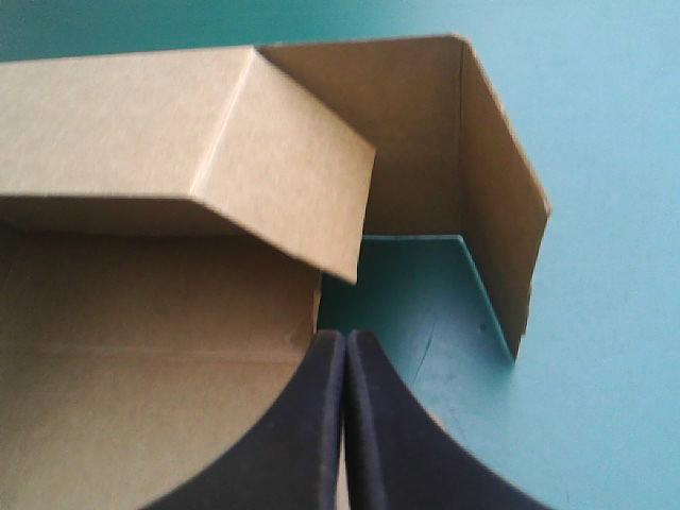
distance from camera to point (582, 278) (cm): 36.4
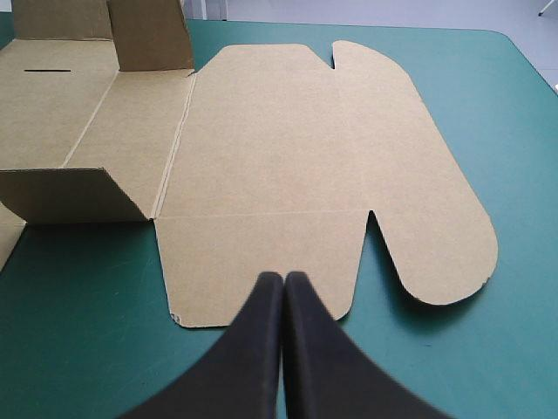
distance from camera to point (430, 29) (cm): 69.5
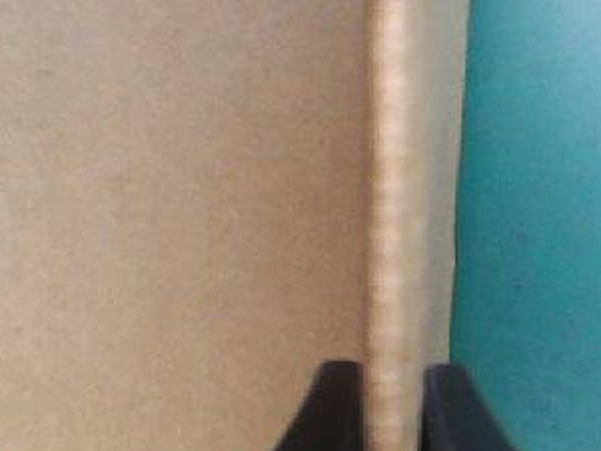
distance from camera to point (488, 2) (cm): 18.9
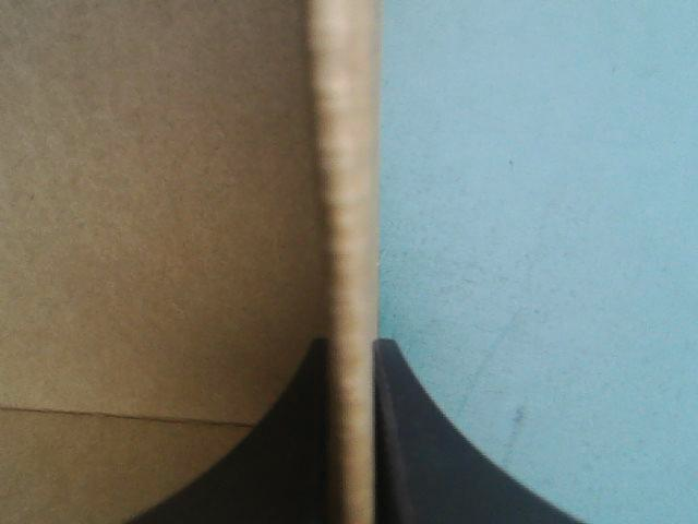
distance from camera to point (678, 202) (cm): 32.4
